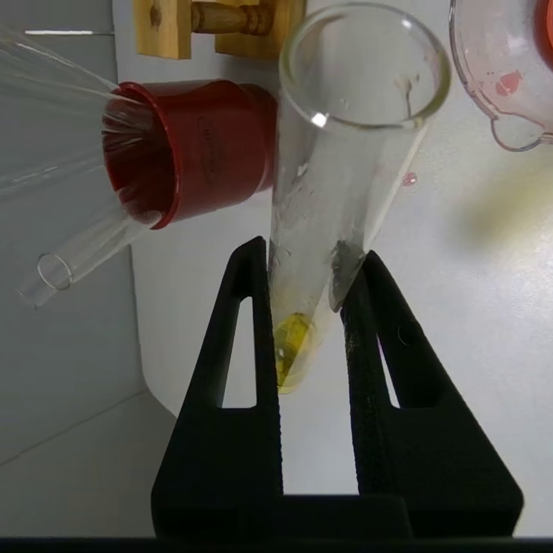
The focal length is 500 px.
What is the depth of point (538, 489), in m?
0.26
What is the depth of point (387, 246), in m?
0.28
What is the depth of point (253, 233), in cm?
37.0
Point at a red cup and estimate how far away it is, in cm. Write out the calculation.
Location: (192, 166)
Endpoints: (188, 81), (192, 216)
Span in the image = sqrt((192 - 188)^2 + (216 - 81)^2) = 135 px
Actual span ≈ 7.4 cm
Distance from the camera = focal length * actual span / span in the image = 500 * 7.4 / 135 = 27.4 cm
